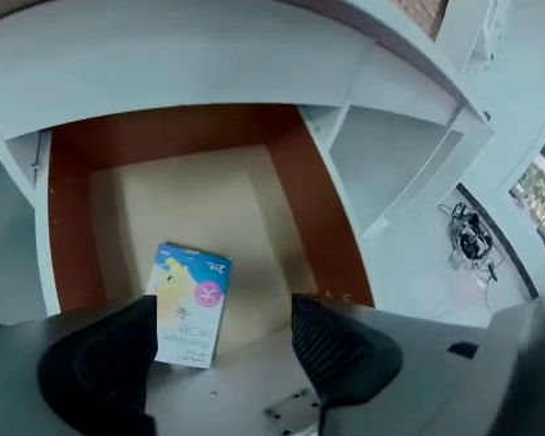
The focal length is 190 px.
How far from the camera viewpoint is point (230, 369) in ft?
0.60

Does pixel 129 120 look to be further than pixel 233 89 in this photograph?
Yes

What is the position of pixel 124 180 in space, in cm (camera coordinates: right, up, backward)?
(-20.3, 5.0, -21.4)

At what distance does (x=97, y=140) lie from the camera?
158 mm

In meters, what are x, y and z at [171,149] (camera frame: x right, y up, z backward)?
(-0.140, 0.097, -0.237)

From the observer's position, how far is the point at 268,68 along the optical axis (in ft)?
0.42

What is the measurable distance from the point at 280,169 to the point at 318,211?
0.304ft

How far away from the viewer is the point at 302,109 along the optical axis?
23.0 centimetres

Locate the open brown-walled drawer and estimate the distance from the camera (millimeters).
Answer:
(323, 198), 244 millimeters

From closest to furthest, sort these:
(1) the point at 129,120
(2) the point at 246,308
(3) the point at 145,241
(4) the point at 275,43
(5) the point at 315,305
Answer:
(5) the point at 315,305, (4) the point at 275,43, (1) the point at 129,120, (3) the point at 145,241, (2) the point at 246,308

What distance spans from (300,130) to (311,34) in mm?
129

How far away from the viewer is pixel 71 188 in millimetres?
142

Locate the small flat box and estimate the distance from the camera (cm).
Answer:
(192,305), 20.5 cm

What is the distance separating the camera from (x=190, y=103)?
12.2cm

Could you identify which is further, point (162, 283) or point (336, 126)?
point (336, 126)

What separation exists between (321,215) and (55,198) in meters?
0.30

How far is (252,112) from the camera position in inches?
9.21

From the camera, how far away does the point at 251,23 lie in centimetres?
9.4

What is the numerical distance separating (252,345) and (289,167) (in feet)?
0.82
